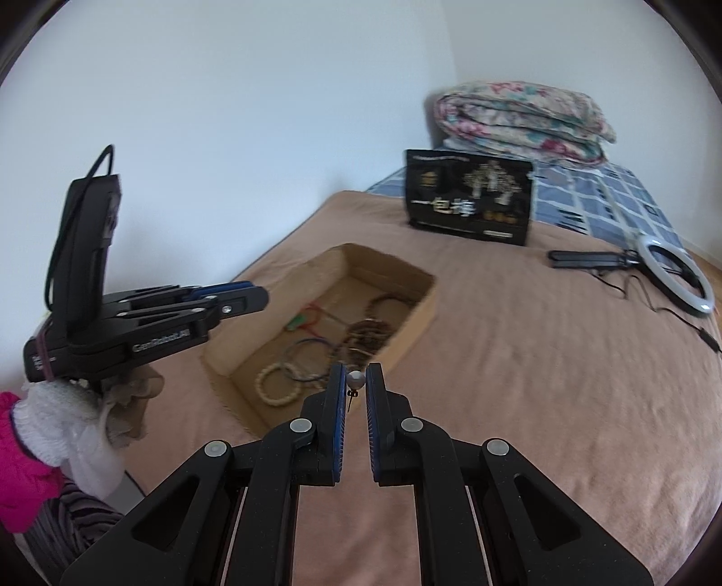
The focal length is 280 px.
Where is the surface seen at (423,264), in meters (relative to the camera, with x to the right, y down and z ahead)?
(0.106, -0.056, 0.427)

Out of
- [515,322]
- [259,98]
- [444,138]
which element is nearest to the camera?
[515,322]

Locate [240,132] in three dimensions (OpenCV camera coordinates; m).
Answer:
(-0.212, -0.309, 0.414)

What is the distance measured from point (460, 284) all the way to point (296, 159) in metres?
0.430

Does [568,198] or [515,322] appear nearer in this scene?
[515,322]

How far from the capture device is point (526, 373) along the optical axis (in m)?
0.256

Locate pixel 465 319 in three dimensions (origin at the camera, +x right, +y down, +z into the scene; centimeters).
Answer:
(13.9, 2.5, 33.0)

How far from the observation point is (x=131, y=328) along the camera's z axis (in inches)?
3.85

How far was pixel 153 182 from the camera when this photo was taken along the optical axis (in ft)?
1.058

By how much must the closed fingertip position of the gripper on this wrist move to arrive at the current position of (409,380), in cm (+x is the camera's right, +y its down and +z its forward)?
(5.6, 5.0, 15.6)

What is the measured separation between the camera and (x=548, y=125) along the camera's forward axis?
0.673 metres

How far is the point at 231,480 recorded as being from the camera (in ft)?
0.196

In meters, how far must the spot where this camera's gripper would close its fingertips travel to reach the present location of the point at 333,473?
0.066

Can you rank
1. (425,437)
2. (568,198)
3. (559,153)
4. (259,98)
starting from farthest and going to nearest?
(559,153) → (568,198) → (259,98) → (425,437)

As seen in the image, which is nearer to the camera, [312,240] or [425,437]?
[425,437]

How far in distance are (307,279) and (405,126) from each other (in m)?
0.772

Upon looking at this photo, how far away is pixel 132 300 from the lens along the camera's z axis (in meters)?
0.146

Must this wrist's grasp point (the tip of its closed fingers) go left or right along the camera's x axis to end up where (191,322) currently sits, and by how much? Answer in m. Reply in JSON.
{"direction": "left", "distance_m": 0.082}

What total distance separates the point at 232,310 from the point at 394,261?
22.6 centimetres

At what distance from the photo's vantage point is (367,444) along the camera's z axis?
0.794 ft

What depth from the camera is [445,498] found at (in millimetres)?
49

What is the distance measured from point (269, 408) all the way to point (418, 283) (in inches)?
8.97

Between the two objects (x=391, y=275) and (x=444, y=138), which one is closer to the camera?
(x=391, y=275)

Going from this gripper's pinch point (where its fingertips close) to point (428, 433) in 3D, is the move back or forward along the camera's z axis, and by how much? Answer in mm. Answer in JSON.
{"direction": "back", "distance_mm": 56}

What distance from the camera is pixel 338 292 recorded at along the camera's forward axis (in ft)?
1.321

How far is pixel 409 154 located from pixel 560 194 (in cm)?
49.9

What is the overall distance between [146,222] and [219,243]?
0.152m
